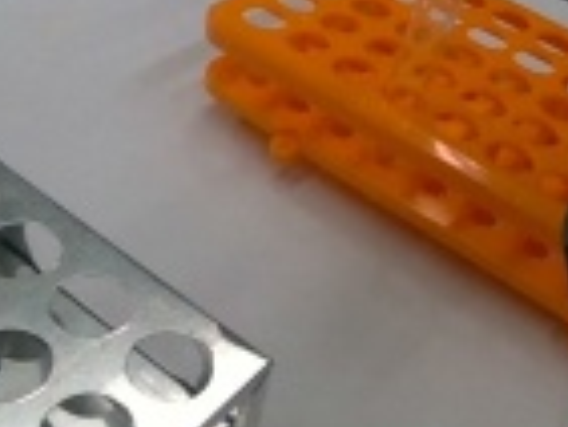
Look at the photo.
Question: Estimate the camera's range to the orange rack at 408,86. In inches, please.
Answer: Approx. 12.8 in

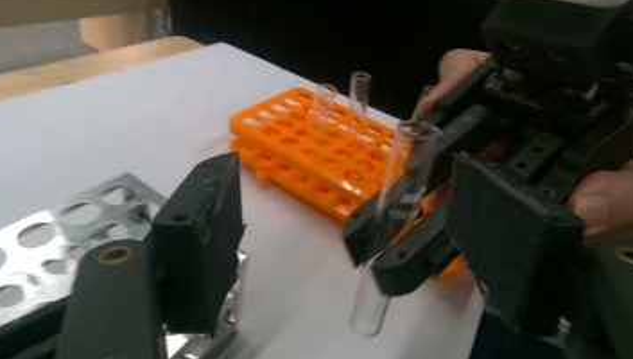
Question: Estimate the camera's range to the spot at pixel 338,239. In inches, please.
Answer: Approx. 13.3 in

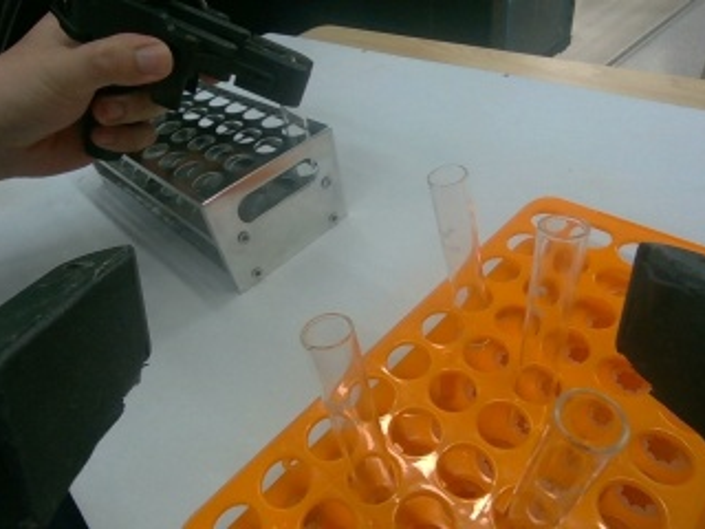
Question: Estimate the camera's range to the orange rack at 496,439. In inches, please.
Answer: Approx. 6.9 in

